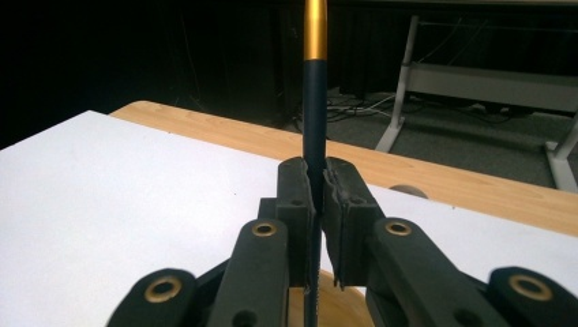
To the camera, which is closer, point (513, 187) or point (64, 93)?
point (513, 187)

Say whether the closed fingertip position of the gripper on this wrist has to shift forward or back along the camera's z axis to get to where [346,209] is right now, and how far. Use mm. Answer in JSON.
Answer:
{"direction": "back", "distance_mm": 42}

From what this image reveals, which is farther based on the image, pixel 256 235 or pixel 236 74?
pixel 236 74

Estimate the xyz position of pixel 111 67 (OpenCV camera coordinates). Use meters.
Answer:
(-0.618, -0.334, 1.024)

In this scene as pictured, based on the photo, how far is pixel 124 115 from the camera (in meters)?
0.555

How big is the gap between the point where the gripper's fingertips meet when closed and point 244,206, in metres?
0.221

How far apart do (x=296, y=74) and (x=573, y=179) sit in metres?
1.348

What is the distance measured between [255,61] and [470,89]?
3.466 ft

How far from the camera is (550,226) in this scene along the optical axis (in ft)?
1.005

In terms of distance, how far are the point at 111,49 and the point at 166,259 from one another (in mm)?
1011

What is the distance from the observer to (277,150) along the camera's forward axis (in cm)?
44.0

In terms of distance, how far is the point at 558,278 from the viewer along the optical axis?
24.0 centimetres

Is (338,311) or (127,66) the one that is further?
(127,66)

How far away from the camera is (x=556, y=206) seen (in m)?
0.328

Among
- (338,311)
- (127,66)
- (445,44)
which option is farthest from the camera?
(445,44)

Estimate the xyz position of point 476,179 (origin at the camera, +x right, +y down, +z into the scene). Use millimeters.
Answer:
(236, 20, 370)

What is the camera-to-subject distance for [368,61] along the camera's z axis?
189.6cm

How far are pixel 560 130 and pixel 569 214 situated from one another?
5.963 feet

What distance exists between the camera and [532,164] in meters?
1.415

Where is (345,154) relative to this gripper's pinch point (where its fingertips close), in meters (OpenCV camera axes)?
(0.073, -0.019, 0.313)

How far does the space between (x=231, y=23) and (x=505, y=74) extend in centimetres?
128.2

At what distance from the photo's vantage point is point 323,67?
3.19 inches

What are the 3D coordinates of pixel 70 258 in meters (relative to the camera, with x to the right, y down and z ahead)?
(-0.206, 0.090, 0.277)

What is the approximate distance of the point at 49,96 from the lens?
85.2 cm

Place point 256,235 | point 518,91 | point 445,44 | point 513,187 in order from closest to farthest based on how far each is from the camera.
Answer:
point 256,235
point 513,187
point 518,91
point 445,44

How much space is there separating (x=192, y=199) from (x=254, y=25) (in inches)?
47.66

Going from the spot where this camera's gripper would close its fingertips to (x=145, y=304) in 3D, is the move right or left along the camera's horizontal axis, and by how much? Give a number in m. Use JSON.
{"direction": "left", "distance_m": 0.033}
